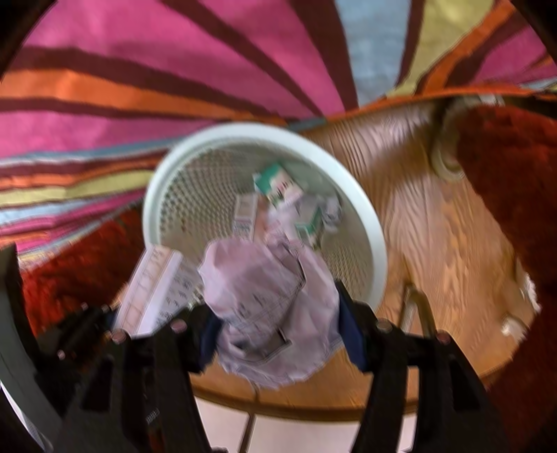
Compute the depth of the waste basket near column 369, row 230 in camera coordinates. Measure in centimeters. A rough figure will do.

Roughly 14 centimeters.

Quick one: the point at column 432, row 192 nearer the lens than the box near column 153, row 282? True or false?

False

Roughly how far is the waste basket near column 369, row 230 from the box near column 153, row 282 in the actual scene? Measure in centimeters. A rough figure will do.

15 centimeters or so.

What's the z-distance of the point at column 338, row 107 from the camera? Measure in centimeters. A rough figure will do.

The depth is 16 centimeters.

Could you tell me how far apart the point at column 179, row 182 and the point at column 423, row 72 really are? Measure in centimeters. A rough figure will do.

About 23 centimeters apart.

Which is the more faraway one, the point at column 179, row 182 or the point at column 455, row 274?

The point at column 455, row 274, by depth.

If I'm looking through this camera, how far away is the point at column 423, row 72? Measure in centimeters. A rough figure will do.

9 centimeters from the camera.

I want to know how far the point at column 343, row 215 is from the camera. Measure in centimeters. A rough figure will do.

Somewhere near 30 centimeters.

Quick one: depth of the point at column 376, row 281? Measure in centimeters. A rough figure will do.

Close to 15 centimeters.

